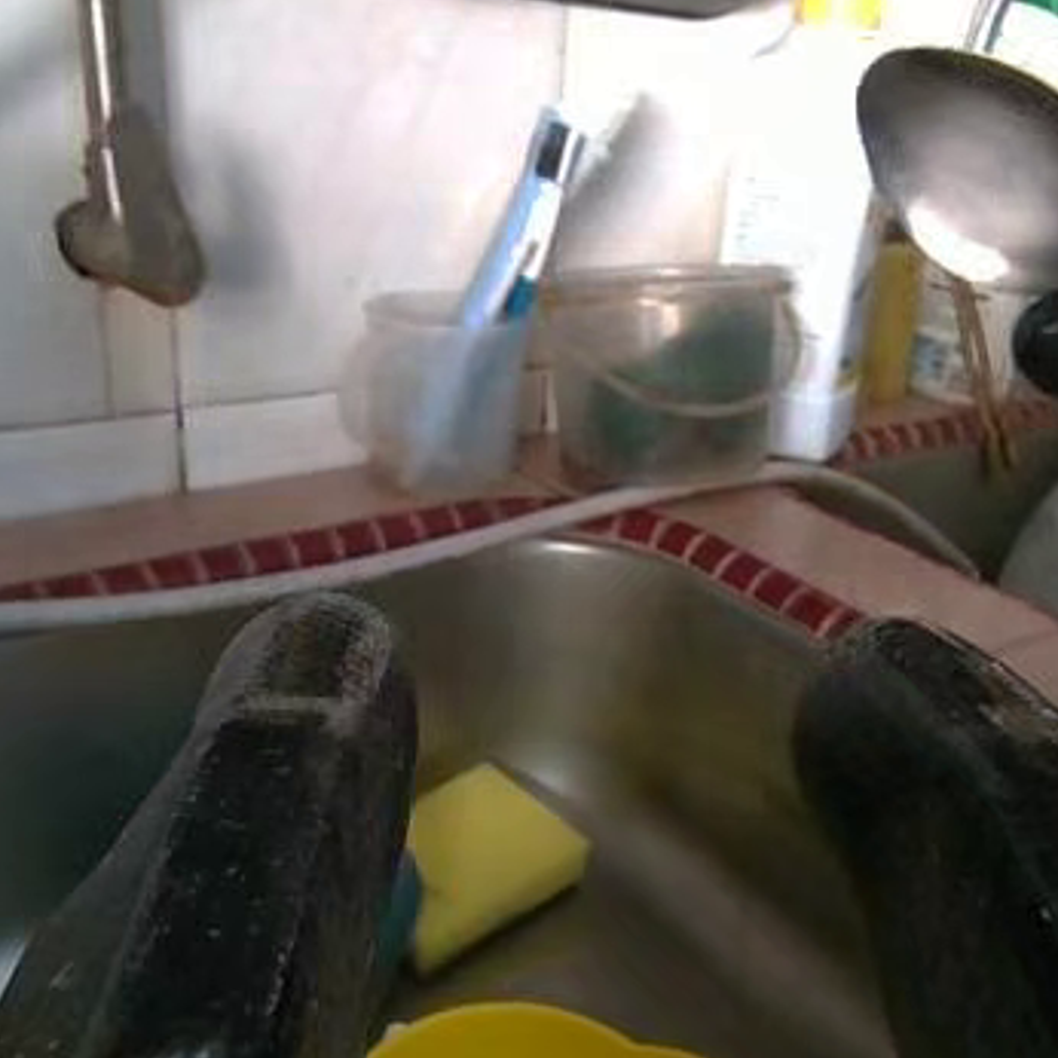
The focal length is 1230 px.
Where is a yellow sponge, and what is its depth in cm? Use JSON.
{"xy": [496, 851], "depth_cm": 51.5}
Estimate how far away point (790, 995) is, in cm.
47.0
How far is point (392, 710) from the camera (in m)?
0.094
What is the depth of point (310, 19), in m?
0.485
